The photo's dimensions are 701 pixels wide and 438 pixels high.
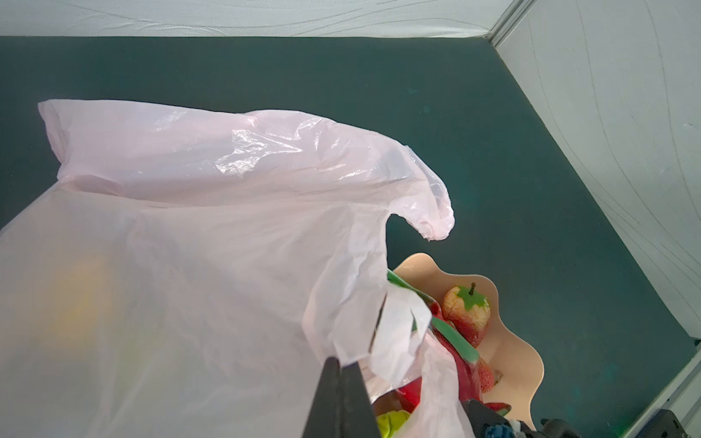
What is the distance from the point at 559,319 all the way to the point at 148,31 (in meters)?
0.74

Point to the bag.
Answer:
(181, 213)

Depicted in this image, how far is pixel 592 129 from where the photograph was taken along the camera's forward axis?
62.1cm

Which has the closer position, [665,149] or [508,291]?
[508,291]

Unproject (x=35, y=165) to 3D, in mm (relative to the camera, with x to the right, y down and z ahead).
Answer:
(-341, -54, 296)

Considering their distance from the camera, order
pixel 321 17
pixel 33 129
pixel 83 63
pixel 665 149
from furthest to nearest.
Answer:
pixel 665 149, pixel 321 17, pixel 83 63, pixel 33 129

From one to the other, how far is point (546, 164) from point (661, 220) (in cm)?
21.7

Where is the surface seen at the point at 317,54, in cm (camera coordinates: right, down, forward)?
(-5.8, -26.8, 49.3)

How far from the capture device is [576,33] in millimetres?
606

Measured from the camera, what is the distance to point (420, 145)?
49.8 centimetres

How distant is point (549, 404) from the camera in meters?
0.40

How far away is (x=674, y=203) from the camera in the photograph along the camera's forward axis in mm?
543

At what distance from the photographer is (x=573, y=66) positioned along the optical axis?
625 mm

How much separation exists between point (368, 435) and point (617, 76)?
0.78 m

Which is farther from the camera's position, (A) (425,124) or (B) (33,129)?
(A) (425,124)

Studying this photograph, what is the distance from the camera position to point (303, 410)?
0.22m

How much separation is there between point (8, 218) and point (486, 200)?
61.9cm

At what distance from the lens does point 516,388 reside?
0.36 meters
